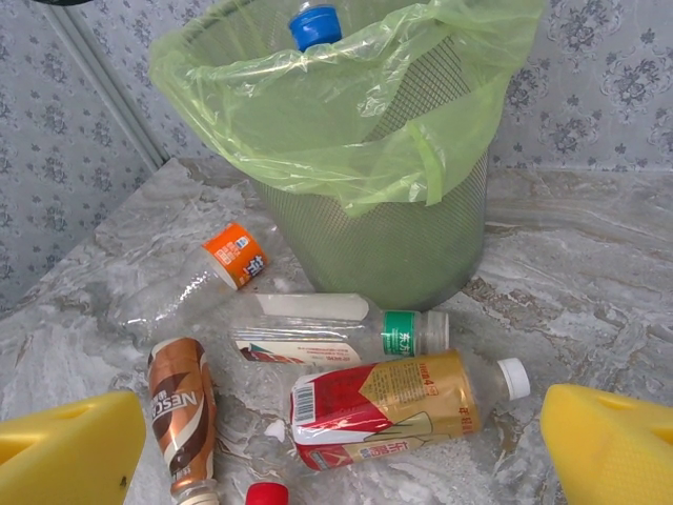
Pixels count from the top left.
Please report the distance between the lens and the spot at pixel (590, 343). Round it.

14 inches.

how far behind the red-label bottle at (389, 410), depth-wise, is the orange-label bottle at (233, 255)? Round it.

7 inches.

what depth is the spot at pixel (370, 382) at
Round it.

12 inches.

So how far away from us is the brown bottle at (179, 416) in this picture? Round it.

14 inches.

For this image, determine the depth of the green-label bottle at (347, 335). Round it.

14 inches.

